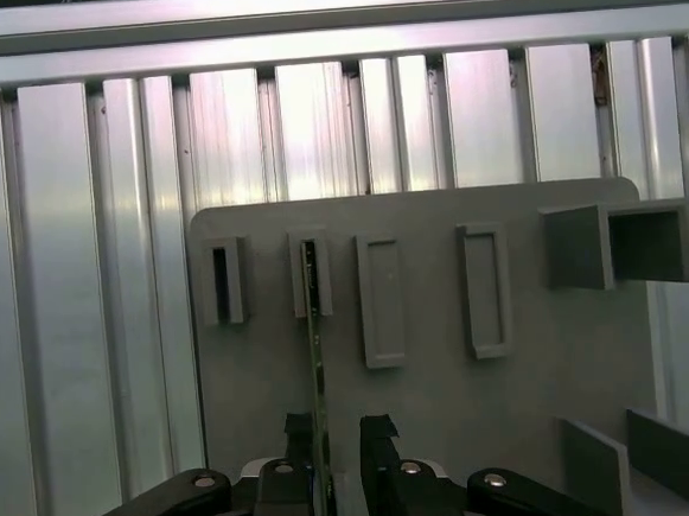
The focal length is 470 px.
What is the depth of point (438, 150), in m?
0.220
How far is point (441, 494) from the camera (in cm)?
9.9
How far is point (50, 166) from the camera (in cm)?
21.5
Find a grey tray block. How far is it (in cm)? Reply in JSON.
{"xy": [482, 242], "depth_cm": 20.2}
